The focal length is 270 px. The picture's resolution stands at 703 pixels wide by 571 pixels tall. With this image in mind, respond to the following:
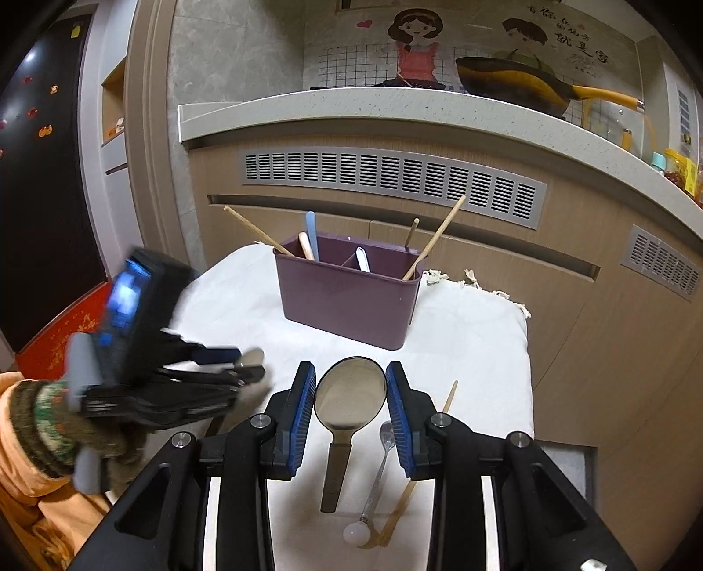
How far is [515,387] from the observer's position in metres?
0.283

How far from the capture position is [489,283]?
1.431 feet

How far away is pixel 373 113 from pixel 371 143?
58 mm

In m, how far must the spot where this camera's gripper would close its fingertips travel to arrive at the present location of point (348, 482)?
0.147

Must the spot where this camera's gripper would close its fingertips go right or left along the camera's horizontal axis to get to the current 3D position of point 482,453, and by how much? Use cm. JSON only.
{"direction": "right", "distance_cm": 4.0}

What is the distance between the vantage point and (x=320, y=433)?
9.59 inches

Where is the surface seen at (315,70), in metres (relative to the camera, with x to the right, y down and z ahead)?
(-0.139, -0.912, 0.786)

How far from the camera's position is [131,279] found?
0.429ft

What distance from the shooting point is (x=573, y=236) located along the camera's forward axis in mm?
324

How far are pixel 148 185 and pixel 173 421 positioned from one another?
62.9 centimetres

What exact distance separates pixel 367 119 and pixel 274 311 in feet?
1.132

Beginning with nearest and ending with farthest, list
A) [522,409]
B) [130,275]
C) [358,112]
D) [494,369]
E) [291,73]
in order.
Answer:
[130,275] < [522,409] < [494,369] < [358,112] < [291,73]

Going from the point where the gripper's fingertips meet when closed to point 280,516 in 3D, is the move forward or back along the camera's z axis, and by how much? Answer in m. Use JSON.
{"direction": "forward", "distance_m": 0.041}

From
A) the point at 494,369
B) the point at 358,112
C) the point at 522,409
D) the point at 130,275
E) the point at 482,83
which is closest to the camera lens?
the point at 130,275

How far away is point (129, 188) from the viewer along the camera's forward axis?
0.530 meters

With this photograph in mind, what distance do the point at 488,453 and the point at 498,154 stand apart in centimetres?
41.1

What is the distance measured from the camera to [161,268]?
12.5 cm

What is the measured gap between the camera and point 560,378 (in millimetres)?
456

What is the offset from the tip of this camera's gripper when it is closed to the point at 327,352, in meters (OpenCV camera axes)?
(-0.030, 0.031, 0.208)

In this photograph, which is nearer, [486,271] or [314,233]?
[314,233]

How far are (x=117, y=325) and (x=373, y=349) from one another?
28.6 cm

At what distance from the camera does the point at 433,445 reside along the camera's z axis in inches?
2.86

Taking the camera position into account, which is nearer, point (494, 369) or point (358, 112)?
point (494, 369)

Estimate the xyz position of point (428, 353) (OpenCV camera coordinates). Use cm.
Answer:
(10.2, 7.2, 33.6)

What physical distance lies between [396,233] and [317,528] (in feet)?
1.462

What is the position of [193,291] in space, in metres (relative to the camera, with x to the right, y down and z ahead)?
(-0.288, -0.013, 0.437)

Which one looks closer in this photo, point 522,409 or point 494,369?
point 522,409
